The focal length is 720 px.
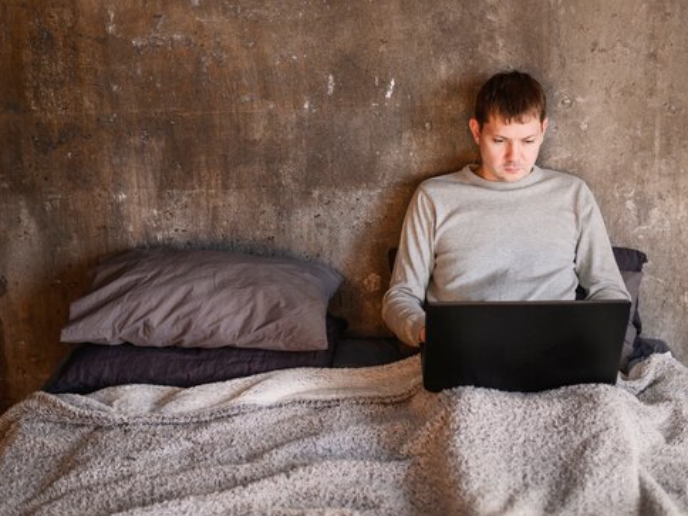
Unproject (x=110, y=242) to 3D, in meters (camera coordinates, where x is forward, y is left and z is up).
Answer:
(2.38, 0.77, 0.05)

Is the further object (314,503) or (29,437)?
(29,437)

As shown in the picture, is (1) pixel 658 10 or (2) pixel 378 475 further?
(1) pixel 658 10

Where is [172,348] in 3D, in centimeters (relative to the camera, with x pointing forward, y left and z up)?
(204, 48, -26)

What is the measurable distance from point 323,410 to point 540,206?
34.4 inches

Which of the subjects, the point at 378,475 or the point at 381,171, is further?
the point at 381,171

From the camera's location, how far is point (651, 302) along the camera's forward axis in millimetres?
2355

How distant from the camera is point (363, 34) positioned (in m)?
2.18

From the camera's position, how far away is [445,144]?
7.39 feet

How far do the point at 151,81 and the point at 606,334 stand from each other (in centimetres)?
154

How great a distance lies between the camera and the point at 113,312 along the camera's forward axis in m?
2.02

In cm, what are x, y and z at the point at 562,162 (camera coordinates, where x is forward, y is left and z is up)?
(224, -67, 29)

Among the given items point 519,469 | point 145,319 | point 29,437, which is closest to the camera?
point 519,469

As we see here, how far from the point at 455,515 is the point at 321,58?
1432mm

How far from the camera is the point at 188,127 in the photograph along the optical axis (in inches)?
89.7

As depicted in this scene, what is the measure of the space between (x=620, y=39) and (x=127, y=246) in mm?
1661

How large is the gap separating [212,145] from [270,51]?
1.12ft

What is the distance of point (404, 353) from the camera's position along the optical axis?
2.27 m

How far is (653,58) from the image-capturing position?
2161 mm

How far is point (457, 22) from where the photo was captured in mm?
2159

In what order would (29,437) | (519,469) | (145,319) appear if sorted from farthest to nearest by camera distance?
(145,319), (29,437), (519,469)

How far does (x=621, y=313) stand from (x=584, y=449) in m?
0.27

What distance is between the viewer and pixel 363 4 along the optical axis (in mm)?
2164
